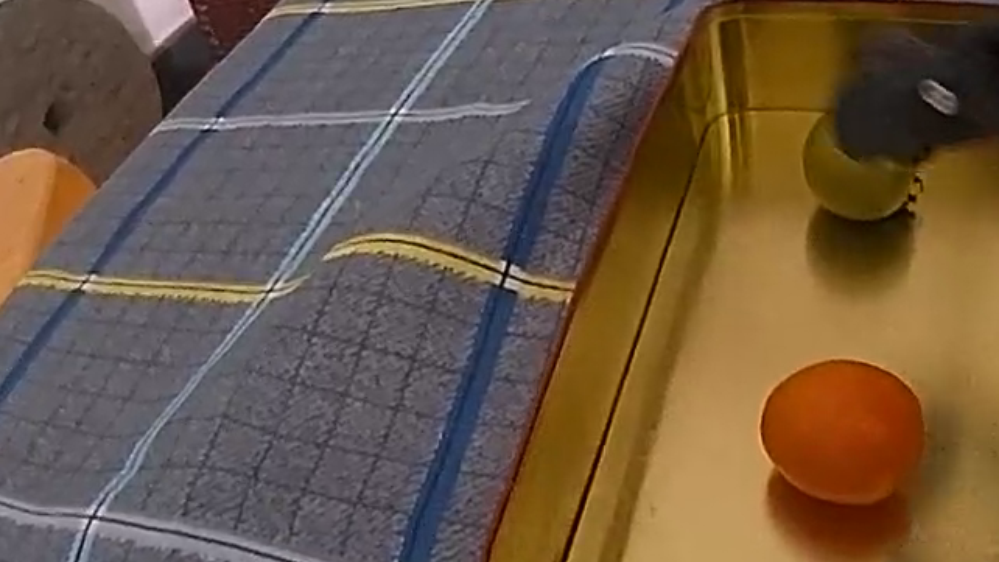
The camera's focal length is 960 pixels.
1. Reading the scene right to left like a line of text, which comes first, the stone wheel or the orange fruit at x=844, y=435?
The orange fruit.
2. Which way, right or left, should you tell someone standing behind the camera and facing the same way to turn so the orange fruit at x=844, y=435 is straight ahead?
Right.
3. Which way should the wrist camera pan, right or left, to bring the stone wheel to the middle of the image?
Left.
4. Suppose a leash fixed at the camera lets a toy go as far as the stone wheel at most. Could the toy get to the orange fruit at x=844, y=435?
Yes.
5. If a waterline drawn on the image rose steadily from its bottom edge, which of the stone wheel or the orange fruit at x=844, y=435 would it reach first?
The orange fruit.
